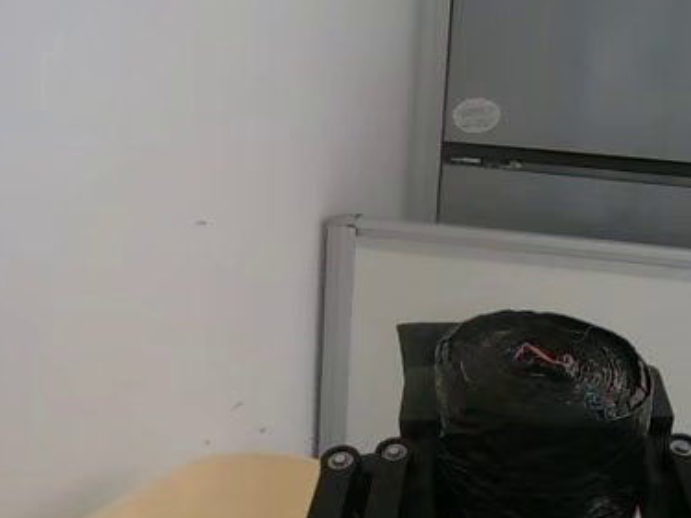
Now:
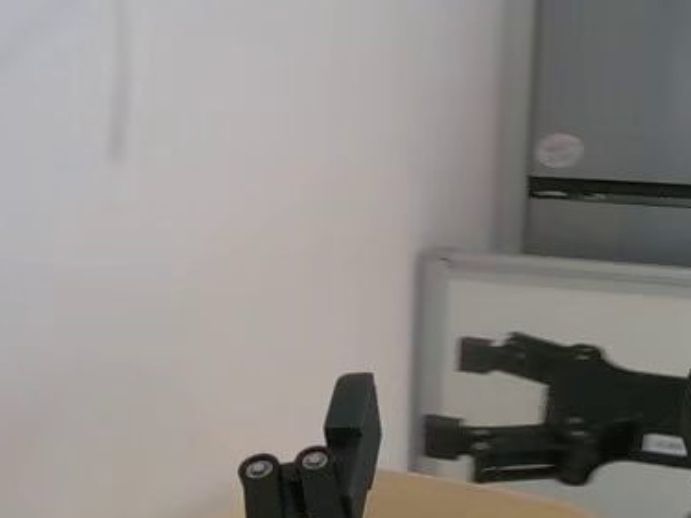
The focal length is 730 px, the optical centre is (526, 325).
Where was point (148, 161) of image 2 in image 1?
out of view
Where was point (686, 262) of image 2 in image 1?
[603, 235]
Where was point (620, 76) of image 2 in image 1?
[540, 39]
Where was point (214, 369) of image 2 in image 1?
[80, 342]
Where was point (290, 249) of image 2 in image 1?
[172, 209]
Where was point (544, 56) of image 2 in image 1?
[461, 13]
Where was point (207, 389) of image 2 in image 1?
[71, 365]
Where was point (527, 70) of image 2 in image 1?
[443, 28]
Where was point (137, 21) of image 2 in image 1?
out of view
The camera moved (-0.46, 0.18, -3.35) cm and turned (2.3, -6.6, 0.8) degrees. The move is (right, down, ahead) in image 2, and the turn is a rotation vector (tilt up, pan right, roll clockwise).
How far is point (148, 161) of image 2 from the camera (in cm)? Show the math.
In image 1: out of view, so can't triangulate
Estimated depth ≈ 44.2 cm
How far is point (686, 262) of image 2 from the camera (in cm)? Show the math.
In image 1: (603, 235)
Lens distortion: small
With the camera's turn undone = (603, 235) rotated by (-2.3, 6.6, -0.8) degrees = (688, 262)
Shift in x = 688 - 686 = 2 px, too small to triangulate
Estimated depth ≈ 101.5 cm
